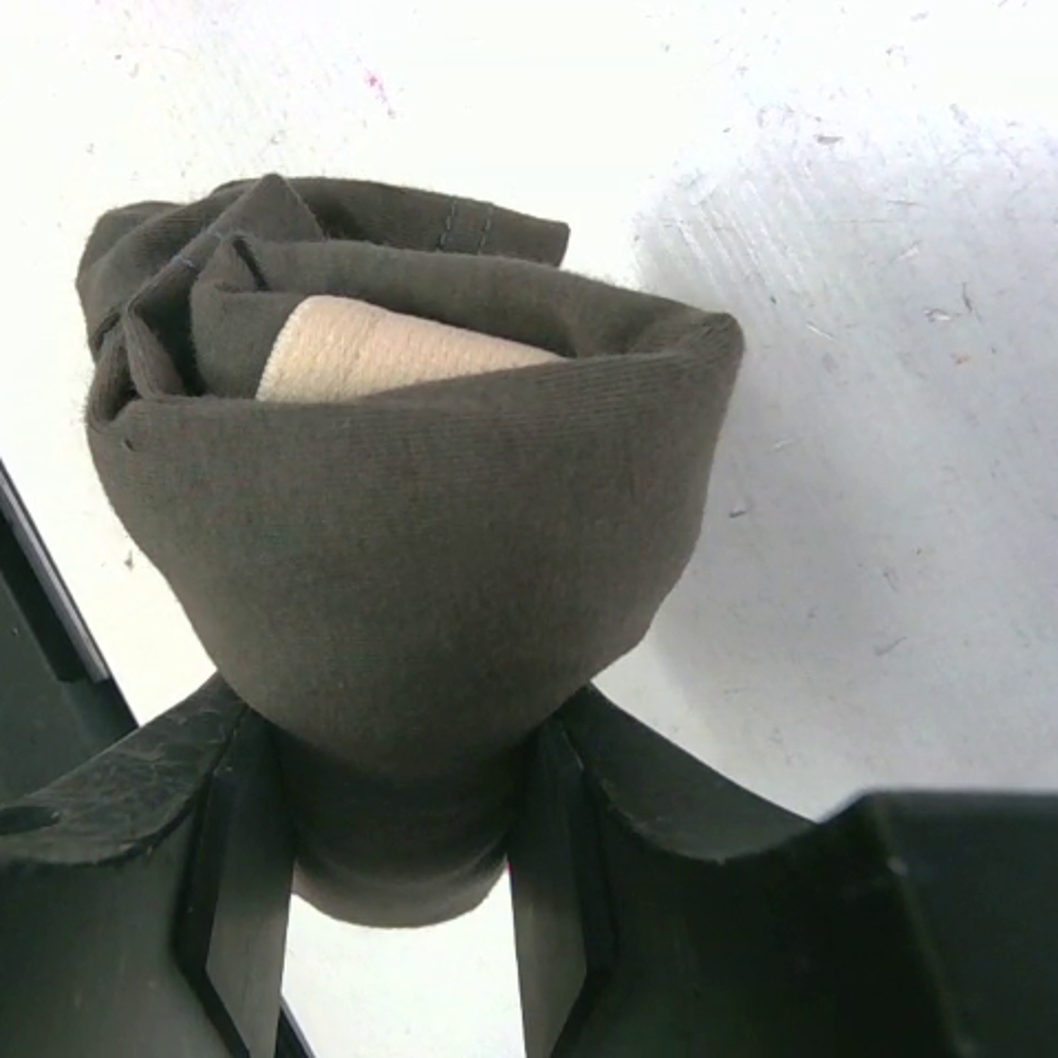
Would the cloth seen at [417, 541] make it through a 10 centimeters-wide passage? Yep
